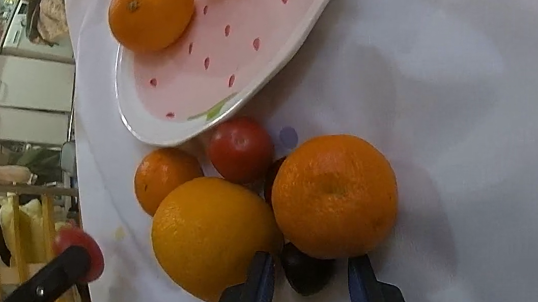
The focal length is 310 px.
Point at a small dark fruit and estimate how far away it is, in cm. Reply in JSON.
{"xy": [308, 275], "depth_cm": 11.9}
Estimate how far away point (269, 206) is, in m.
0.135
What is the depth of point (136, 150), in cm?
20.1
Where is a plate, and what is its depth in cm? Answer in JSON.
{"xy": [248, 27], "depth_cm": 16.6}
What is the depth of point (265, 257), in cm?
11.3
